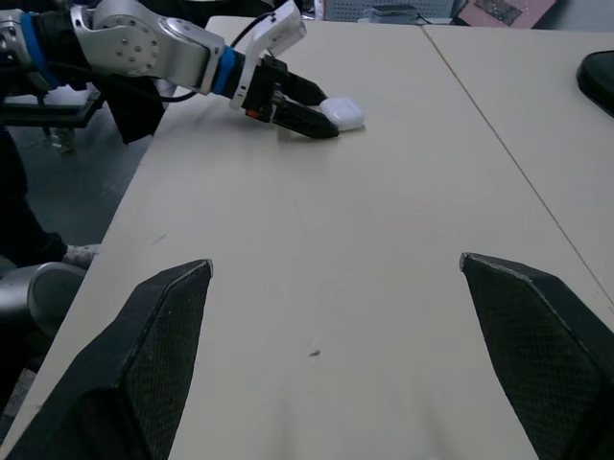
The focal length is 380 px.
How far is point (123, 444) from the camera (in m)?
0.060
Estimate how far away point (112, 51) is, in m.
0.339
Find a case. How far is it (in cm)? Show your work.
Pixel: (343, 112)
Edge pixels: (329, 98), (357, 128)
Size in pixels = sqrt((357 - 329)**2 + (128 - 98)**2) = 41 px
Physical size ~ 5.1 cm
Distance from the camera = focal length * physical size / size in pixels = 380 * 5.1 / 41 = 47.3 cm
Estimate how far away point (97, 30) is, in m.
0.328
